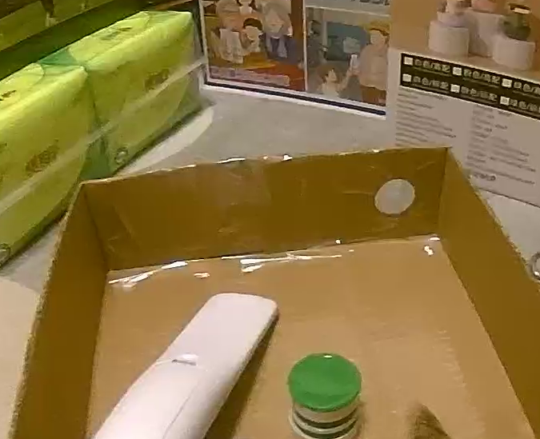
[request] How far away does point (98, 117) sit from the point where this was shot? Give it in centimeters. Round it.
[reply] 41 cm
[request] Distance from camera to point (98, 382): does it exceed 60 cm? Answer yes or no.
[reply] No
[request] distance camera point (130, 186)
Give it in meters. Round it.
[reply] 0.32 m
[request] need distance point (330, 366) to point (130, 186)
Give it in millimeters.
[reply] 150 mm
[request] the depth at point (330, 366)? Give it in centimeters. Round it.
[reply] 24 cm
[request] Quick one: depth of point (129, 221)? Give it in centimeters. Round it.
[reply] 33 cm
